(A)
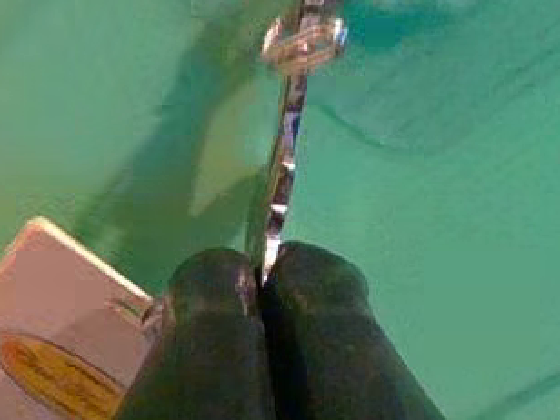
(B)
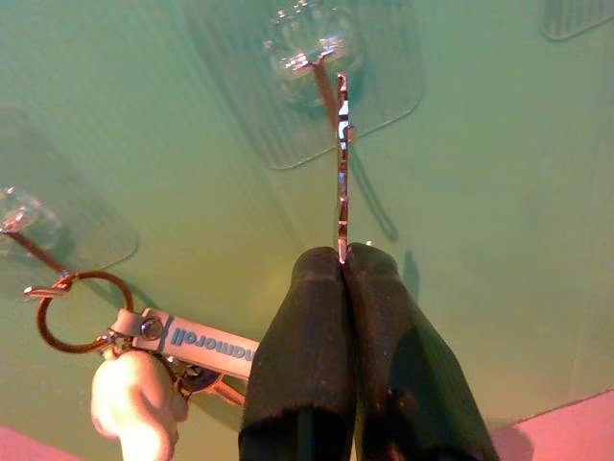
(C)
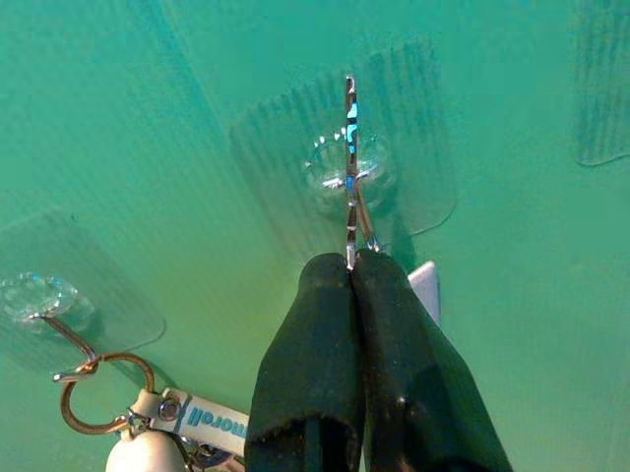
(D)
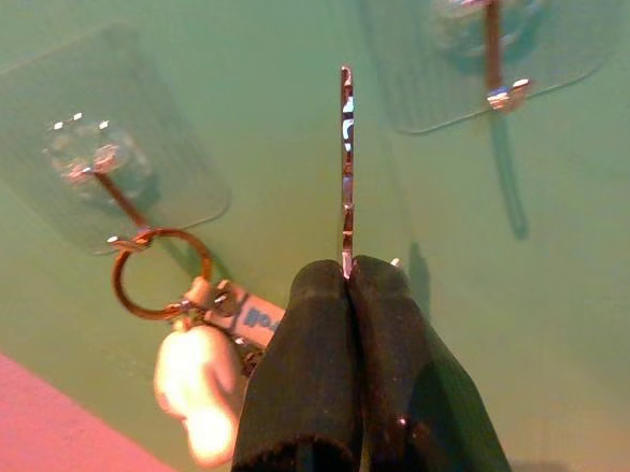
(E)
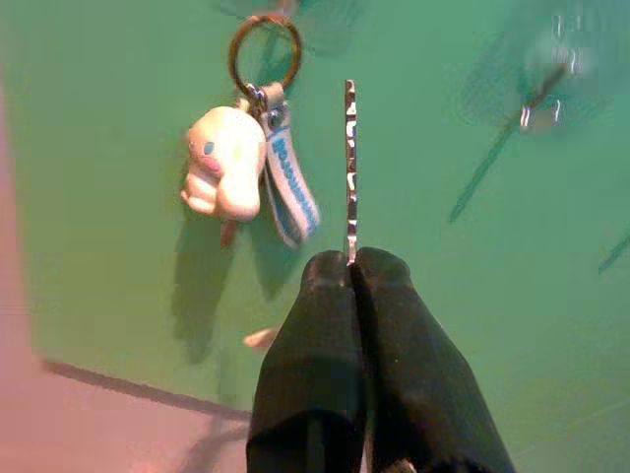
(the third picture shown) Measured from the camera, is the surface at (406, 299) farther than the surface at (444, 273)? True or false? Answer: false
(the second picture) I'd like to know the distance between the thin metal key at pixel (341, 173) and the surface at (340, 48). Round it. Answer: 3 cm
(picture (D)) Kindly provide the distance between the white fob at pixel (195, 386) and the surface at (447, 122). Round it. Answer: 10 cm
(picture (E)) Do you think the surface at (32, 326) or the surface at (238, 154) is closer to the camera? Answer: the surface at (238, 154)
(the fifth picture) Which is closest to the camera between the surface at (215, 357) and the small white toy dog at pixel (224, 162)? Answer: the small white toy dog at pixel (224, 162)
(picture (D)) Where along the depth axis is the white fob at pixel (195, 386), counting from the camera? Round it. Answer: 12 cm
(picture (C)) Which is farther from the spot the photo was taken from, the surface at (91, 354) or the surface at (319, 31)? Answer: the surface at (91, 354)
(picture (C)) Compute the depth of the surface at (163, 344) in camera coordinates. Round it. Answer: 14 cm
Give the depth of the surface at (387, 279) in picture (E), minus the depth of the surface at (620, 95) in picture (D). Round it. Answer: -3 cm
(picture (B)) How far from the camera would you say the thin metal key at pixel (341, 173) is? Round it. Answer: 12 cm
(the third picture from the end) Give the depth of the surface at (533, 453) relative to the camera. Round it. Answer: 21 cm
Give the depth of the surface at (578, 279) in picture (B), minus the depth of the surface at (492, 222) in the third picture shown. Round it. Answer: 5 cm
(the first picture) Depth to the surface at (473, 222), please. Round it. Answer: 12 cm
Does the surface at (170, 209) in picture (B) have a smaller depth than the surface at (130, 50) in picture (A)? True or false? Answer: false
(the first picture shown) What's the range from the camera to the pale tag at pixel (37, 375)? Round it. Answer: 14 cm
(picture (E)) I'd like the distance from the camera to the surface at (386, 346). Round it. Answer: 6 cm
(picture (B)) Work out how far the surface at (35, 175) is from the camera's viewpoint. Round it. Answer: 11 cm
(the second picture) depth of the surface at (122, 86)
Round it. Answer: 10 cm
